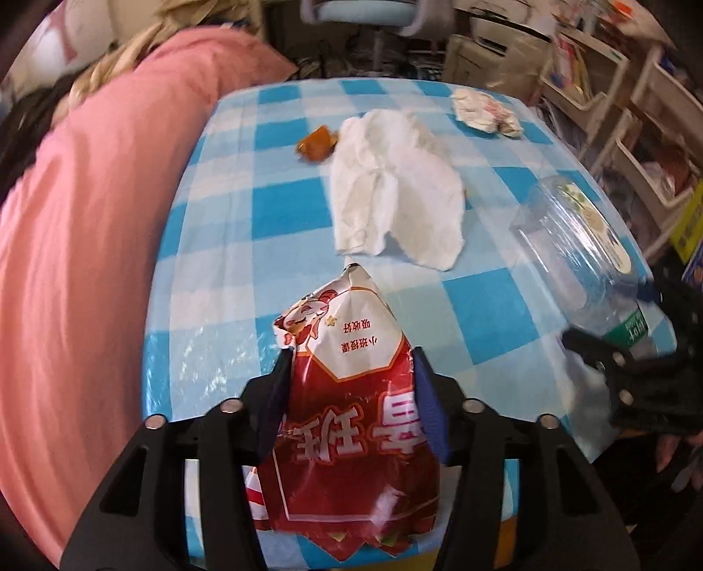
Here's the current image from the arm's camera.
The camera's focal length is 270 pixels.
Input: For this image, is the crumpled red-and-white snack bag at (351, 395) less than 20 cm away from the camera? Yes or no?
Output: yes
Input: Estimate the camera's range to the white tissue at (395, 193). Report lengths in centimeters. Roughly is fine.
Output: 18 cm
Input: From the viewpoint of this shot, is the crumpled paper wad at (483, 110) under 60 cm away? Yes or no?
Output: yes
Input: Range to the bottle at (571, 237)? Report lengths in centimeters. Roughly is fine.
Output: 18 cm
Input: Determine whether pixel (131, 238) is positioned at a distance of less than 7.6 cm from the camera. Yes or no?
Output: no
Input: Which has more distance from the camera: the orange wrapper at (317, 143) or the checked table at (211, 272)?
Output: the orange wrapper
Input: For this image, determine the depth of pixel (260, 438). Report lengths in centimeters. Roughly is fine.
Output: 7 cm
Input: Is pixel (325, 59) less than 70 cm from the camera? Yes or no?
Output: no
